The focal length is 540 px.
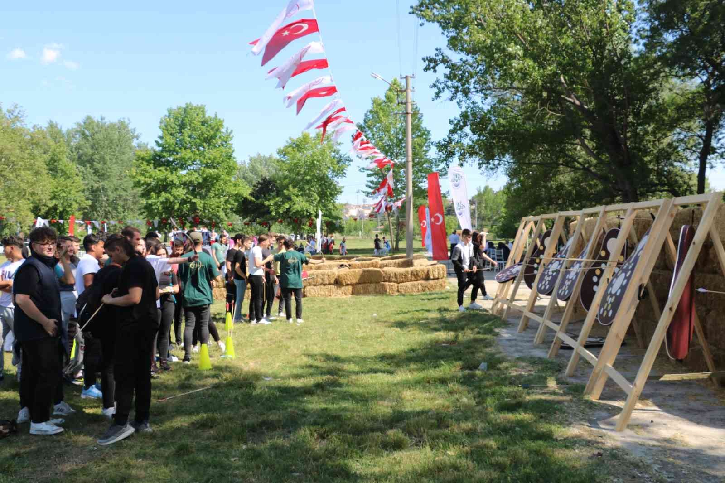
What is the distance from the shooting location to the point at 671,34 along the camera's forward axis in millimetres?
18188

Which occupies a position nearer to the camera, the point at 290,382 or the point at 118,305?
the point at 118,305

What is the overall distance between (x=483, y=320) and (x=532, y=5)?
17.9m

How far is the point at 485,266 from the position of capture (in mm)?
23047

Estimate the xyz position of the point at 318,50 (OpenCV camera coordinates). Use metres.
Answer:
(-0.91, -3.99, 11.20)

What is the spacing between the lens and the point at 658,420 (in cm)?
476

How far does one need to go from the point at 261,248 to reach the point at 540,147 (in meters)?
16.7

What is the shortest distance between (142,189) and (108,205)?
23.9 meters

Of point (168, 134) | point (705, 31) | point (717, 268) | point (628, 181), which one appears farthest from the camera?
point (168, 134)

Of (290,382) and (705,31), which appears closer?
(290,382)

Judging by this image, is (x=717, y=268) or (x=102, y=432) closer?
(x=102, y=432)

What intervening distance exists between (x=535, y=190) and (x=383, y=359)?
21.1 m

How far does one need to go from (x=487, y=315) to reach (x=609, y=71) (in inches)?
560

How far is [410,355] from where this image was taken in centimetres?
776

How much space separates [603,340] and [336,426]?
5187 mm

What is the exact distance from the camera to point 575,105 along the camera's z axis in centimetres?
2184

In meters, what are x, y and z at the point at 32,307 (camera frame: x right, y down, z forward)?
(-2.82, 0.57, 4.61)

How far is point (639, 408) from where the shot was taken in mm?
5086

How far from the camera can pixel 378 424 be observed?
4859 mm

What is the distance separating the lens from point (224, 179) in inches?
1976

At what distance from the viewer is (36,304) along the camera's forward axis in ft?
15.4

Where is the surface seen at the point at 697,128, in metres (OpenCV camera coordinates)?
(13.18, -4.45, 21.17)

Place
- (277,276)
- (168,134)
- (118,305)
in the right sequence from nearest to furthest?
(118,305)
(277,276)
(168,134)
